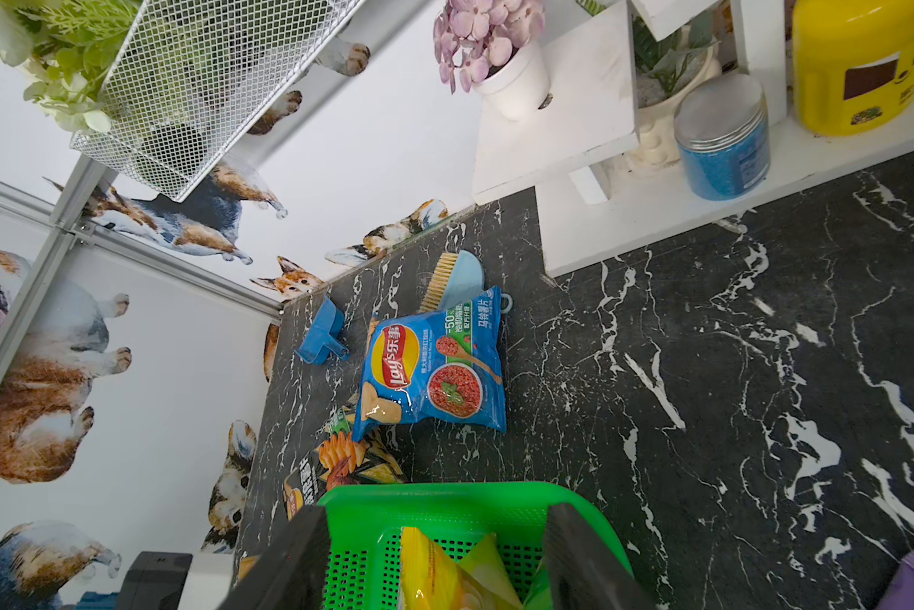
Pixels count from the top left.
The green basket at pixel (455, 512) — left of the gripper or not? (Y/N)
N

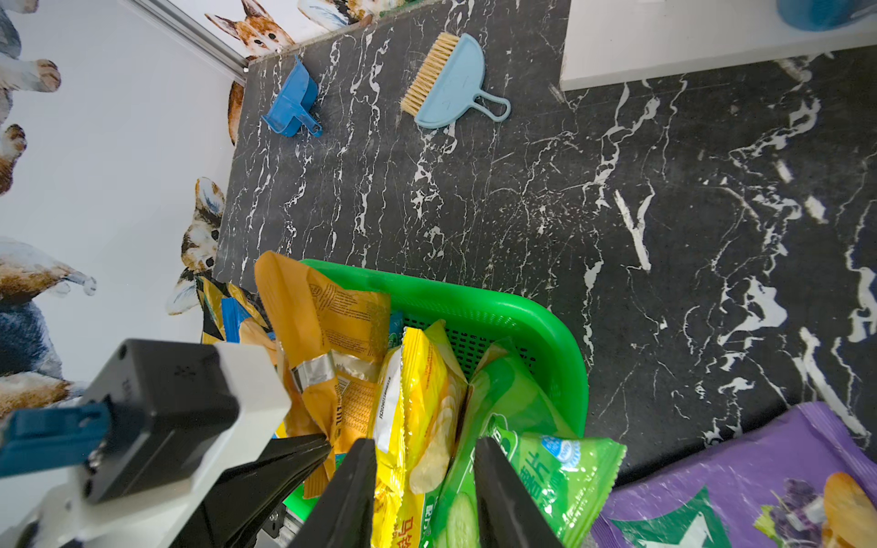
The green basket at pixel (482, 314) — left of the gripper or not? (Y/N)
N

